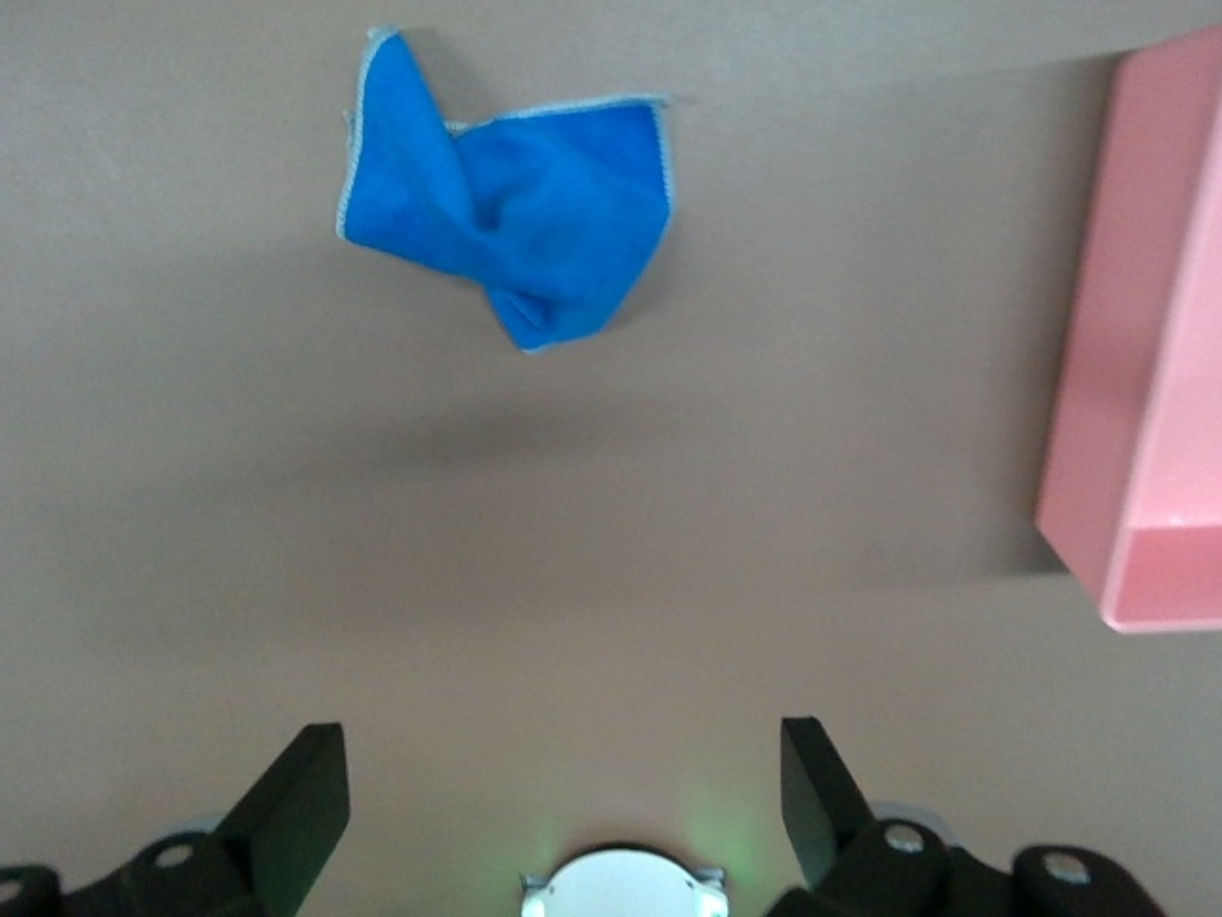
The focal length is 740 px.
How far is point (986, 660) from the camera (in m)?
0.567
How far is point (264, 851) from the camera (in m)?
0.115
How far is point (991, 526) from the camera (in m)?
0.519
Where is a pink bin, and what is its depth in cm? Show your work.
Pixel: (1131, 497)
Opposite edges: (1129, 56), (1129, 629)
Span in the image = 629 - 56 = 573 px
Physical span ≈ 31.9 cm
Depth = focal length * physical span / span in the image = 740 * 31.9 / 573 = 41.2 cm
